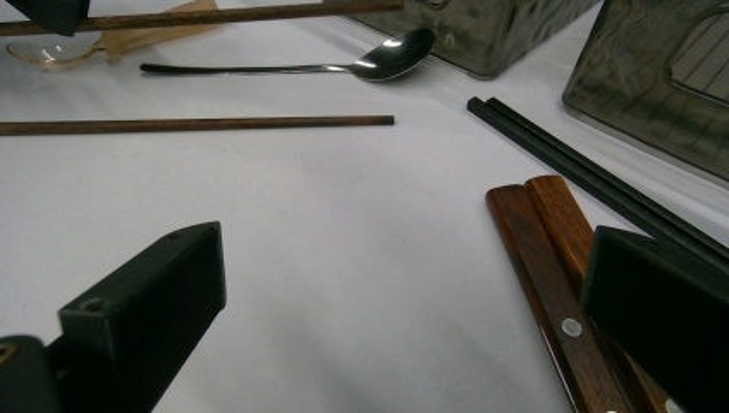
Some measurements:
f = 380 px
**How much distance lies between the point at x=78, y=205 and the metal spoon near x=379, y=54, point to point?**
16.9 centimeters

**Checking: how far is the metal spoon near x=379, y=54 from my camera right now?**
21.0 centimeters

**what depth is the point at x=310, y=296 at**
13.7 centimeters

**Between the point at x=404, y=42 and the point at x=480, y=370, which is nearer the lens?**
the point at x=480, y=370

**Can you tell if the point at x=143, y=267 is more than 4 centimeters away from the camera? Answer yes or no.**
yes

